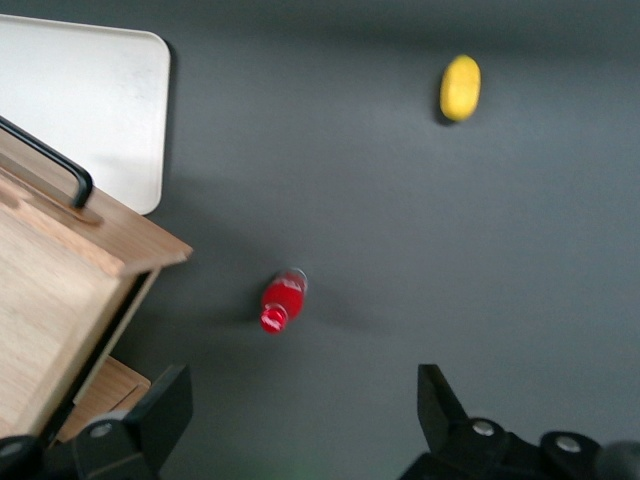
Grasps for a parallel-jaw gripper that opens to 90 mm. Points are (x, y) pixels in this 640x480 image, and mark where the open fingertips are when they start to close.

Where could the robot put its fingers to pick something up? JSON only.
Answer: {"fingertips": [[254, 288], [298, 334]]}

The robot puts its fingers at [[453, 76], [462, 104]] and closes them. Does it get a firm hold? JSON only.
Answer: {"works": false, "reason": "too_narrow"}

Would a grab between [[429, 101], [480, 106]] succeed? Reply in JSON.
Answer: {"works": true}

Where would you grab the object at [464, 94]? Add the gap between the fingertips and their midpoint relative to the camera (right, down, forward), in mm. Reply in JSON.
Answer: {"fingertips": [[434, 84], [480, 93]], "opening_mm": 69, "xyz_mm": [193, -220, 556]}

